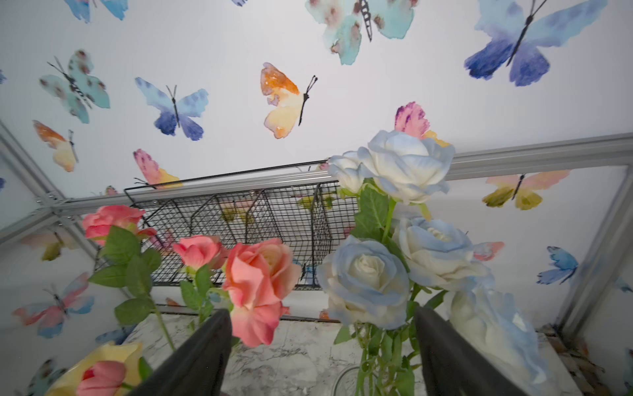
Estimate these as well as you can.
1. how far away is the surface at (x=111, y=93) from the camera in this shot
Somewhere near 419 mm.
2. Checking: how far is the surface at (x=251, y=217) from my camera right now?
It's 503 mm away.
3. What is the distance between the camera and the surface at (x=542, y=225)?
I'd say 395 mm.
4. Of the surface at (x=107, y=87) and the surface at (x=561, y=117), which one is farther from the camera?
The surface at (x=107, y=87) is further.
5. If I drew a straight line from the surface at (x=561, y=117) to the surface at (x=394, y=175), how long would it be?
I get 334 mm.
6. From the camera, how far is the surface at (x=394, y=175)?
Somewhere near 170 mm.
7. Where along the depth axis is the surface at (x=496, y=114), counting from the camera?
Around 329 mm.
